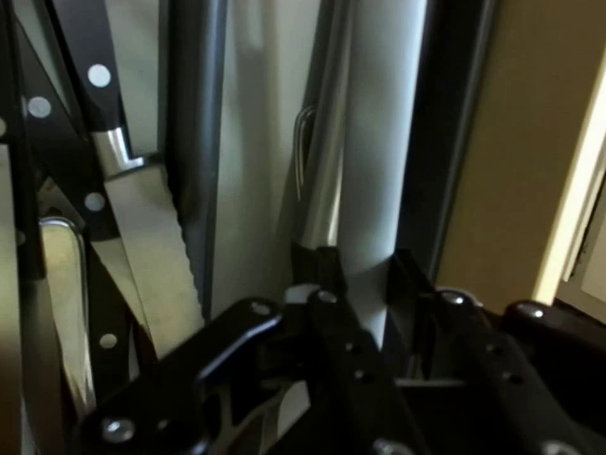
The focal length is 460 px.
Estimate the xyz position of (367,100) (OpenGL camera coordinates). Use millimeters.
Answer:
(19, 38, -142)

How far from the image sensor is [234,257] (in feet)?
0.757

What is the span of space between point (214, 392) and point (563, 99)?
16.1 cm

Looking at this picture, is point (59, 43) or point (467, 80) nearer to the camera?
point (59, 43)

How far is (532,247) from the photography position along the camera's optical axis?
0.627 feet

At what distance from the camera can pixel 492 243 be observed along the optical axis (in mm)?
209

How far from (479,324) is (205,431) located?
0.226ft

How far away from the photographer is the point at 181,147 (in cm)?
19.0

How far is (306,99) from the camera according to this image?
21.6 cm

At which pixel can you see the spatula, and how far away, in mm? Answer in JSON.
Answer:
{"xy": [378, 157], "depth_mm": 148}

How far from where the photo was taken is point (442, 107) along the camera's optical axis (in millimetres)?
215

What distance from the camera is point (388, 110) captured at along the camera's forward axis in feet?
0.466

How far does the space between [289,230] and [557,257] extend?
4.65 inches

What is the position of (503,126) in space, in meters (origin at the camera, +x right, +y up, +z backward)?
(0.084, 0.043, -0.201)

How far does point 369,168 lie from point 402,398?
83mm

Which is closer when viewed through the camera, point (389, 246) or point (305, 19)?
point (389, 246)

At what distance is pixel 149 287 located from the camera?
19.7cm
